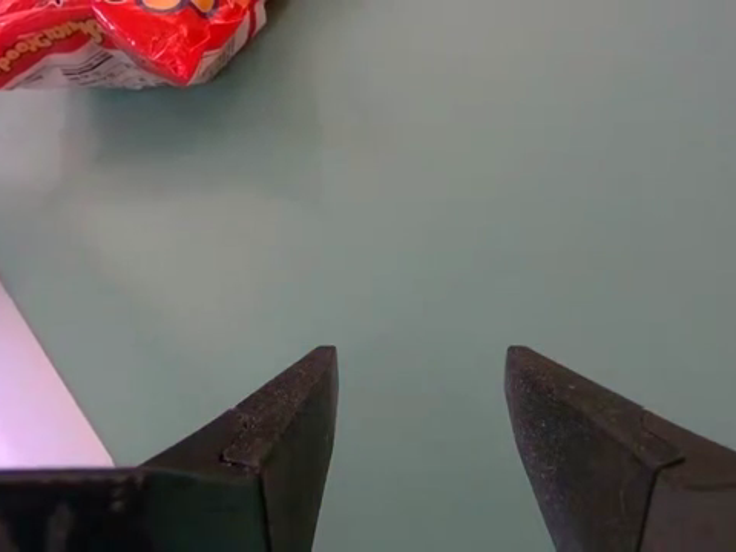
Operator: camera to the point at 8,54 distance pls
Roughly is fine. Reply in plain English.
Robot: Looking through the camera, the point at 8,54 is about 22 cm away.
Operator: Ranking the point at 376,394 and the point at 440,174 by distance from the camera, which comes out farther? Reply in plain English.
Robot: Between the point at 376,394 and the point at 440,174, the object deeper in the scene is the point at 440,174.
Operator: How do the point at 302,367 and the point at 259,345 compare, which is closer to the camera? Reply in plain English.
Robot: Between the point at 302,367 and the point at 259,345, the lens is nearest to the point at 302,367.
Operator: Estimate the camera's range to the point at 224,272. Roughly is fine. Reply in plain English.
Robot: The distance from the camera to the point at 224,272 is 21 cm.
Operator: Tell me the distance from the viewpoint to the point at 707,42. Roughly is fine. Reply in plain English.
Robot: The range from the camera to the point at 707,42 is 20 cm.
